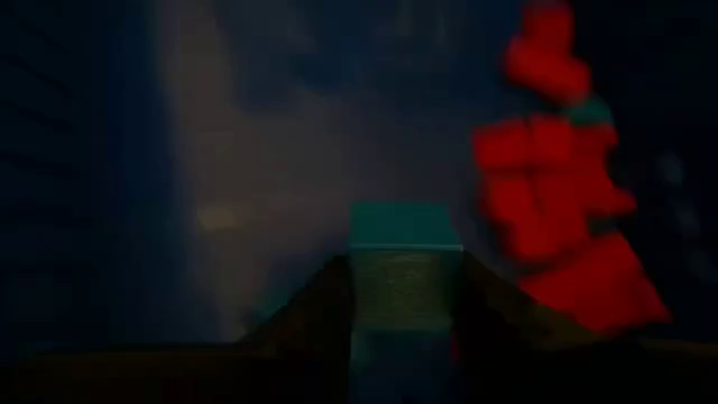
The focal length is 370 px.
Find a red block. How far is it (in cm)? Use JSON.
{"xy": [550, 72], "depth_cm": 28.1}
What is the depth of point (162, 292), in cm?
26.1
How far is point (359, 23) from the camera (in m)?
0.295
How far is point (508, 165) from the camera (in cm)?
28.2
